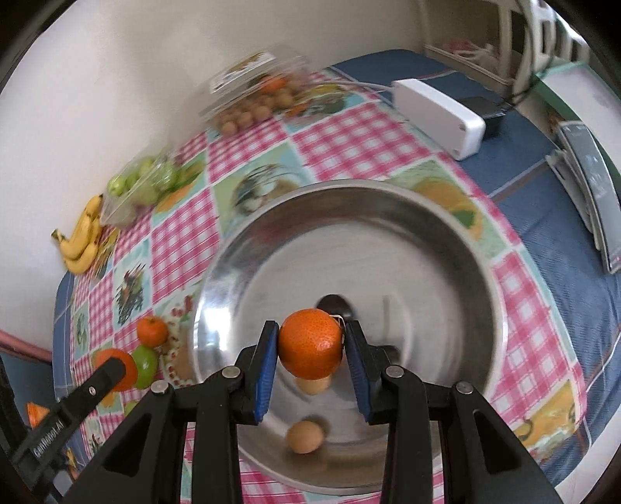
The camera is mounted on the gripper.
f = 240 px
Looking through the camera, the surface at (366, 195) is about 17.4 cm away.
The z-distance from the camera to the surface at (316, 320) is 11.0 cm.
The range from the camera to the surface at (188, 195) is 29.5 cm.
The surface at (490, 333) is at a depth of 11.1 cm.
The surface at (333, 145) appears at a camera distance of 24.1 cm.
Of the pair the surface at (204, 308) and the surface at (142, 230), the one farther out is the surface at (142, 230).
